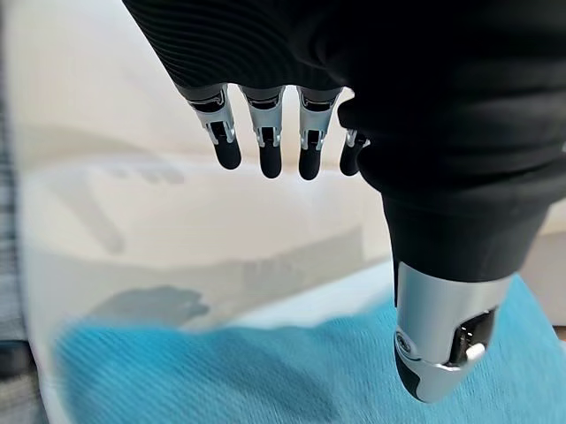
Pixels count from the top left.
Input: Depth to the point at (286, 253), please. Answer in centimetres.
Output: 35.9
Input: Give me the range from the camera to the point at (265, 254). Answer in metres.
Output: 0.338
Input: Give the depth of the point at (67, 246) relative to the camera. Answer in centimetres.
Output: 24.3
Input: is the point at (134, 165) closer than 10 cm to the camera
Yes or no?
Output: no
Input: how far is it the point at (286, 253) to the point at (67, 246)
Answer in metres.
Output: 0.223
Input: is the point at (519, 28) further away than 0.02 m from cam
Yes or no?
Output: yes
